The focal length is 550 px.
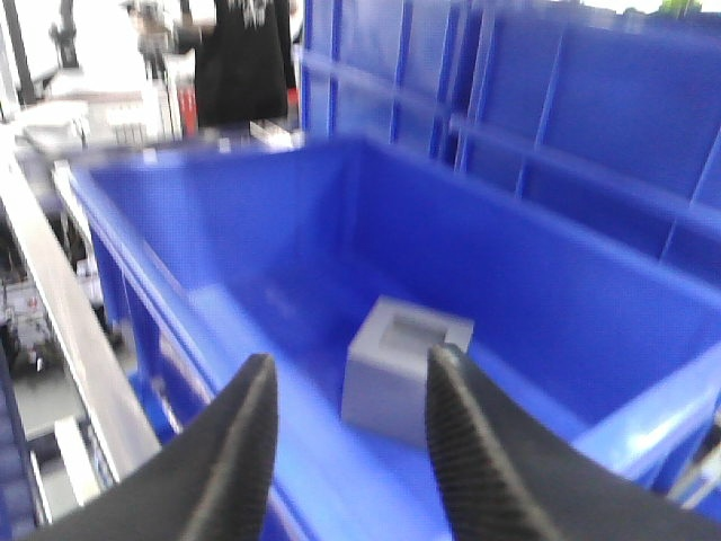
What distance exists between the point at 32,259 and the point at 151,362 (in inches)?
10.03

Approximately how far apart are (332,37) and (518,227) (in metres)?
0.629

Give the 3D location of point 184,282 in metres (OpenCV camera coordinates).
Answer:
(-0.181, 0.041, 0.615)

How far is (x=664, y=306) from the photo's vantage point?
1.387 feet

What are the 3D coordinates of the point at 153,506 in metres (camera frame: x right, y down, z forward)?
(-0.024, 0.032, 0.068)

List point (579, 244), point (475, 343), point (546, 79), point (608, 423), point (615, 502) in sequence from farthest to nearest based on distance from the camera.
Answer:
1. point (546, 79)
2. point (475, 343)
3. point (579, 244)
4. point (608, 423)
5. point (615, 502)

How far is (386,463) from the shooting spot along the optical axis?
0.446 meters

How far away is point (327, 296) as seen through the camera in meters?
0.646

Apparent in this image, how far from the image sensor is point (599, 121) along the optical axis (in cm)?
61.2

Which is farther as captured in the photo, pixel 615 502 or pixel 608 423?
pixel 608 423

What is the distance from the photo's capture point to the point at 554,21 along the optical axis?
62.2cm

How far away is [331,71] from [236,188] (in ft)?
1.629

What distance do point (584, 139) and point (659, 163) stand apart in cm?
8.9

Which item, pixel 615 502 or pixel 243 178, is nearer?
pixel 615 502

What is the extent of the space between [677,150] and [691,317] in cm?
21.8

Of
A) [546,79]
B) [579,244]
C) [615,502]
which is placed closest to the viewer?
[615,502]

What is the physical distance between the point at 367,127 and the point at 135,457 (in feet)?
2.273

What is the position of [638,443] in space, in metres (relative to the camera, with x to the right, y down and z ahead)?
(0.136, 0.093, 0.261)

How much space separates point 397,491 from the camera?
1.391 feet

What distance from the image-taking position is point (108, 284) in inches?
21.07

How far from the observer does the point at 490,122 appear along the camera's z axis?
737 millimetres

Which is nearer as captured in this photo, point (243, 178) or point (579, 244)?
point (579, 244)

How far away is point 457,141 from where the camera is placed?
2.650 ft
